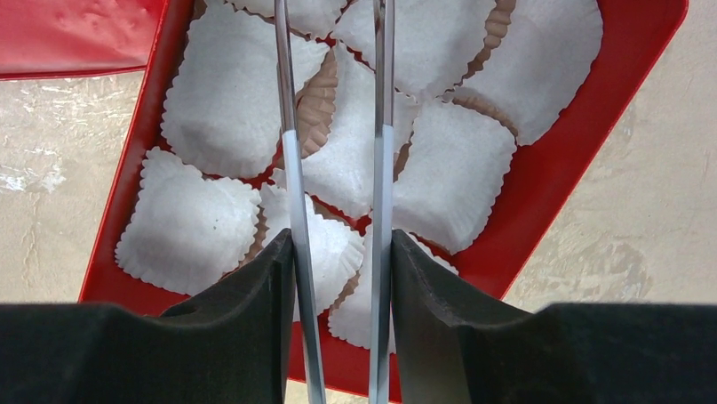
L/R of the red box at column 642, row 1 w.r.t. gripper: Right
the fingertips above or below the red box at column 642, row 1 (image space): Below
